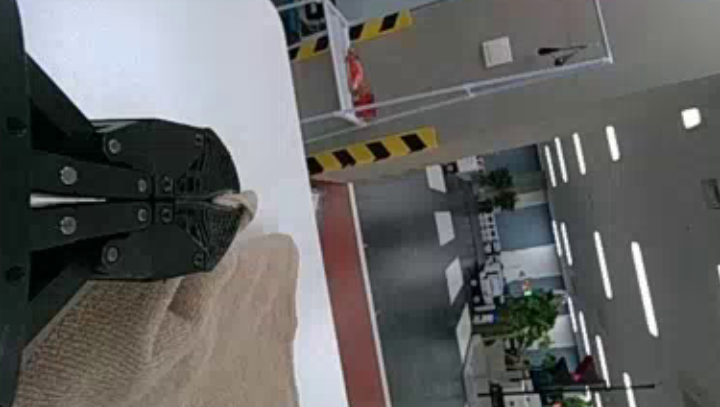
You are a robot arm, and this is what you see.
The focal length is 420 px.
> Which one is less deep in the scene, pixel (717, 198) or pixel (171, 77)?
pixel (171, 77)
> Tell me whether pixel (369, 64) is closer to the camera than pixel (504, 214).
yes
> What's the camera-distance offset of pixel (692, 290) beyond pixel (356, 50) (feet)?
5.9 feet
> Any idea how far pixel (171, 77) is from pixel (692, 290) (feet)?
16.8 feet
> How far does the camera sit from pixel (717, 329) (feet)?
11.9 feet
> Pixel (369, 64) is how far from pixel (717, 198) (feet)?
10.0 feet
